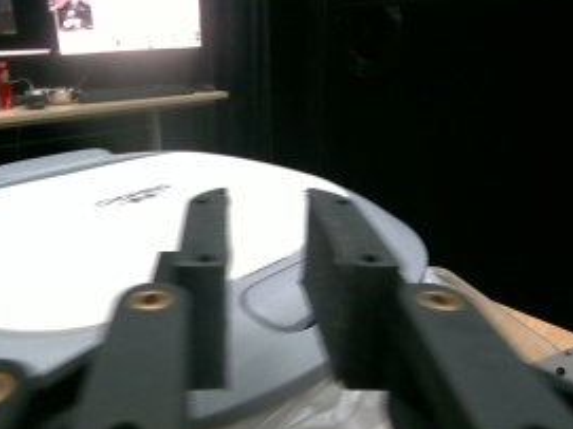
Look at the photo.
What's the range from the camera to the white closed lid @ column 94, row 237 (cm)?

16.4cm.

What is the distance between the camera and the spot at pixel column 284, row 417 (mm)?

115mm.

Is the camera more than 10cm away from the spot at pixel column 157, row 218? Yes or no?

Yes.

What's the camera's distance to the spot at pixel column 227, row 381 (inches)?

3.7in.

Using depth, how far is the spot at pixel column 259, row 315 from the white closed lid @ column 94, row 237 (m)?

0.076m.

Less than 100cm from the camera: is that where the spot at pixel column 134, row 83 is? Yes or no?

No.

